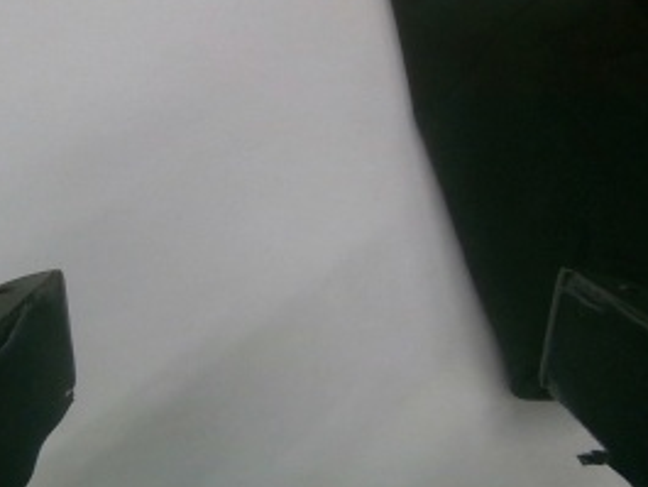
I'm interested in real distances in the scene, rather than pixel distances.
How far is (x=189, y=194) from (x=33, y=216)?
0.154ft

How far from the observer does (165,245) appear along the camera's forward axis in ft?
0.496

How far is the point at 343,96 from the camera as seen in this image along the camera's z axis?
19.4 cm

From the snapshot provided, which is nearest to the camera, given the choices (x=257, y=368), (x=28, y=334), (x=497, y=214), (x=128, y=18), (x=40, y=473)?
(x=28, y=334)

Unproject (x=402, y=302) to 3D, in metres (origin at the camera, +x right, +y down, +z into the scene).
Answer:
(0.022, 0.017, 0.157)

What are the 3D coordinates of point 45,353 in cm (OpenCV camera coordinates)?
(-4.5, 1.8, 7.9)

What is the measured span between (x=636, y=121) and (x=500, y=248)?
0.079 meters

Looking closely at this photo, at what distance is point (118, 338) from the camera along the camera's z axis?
135mm

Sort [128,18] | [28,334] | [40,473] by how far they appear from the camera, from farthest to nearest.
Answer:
1. [128,18]
2. [40,473]
3. [28,334]

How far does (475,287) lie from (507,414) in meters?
0.037

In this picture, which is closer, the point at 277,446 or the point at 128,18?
the point at 277,446

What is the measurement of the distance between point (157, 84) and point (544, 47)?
145 mm

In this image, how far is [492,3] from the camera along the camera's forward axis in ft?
0.736

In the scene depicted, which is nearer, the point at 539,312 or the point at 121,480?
the point at 121,480

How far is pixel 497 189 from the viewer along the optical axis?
0.579 feet

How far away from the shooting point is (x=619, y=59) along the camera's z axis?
0.218 m

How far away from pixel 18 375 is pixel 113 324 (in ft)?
0.221

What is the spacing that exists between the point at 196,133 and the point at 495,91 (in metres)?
0.106

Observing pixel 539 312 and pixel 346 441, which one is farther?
pixel 539 312

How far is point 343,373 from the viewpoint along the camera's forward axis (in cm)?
14.3

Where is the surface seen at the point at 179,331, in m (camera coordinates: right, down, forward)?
(-0.039, 0.024, 0.139)

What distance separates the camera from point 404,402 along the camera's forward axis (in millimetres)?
142

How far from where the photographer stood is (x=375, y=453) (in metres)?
0.134
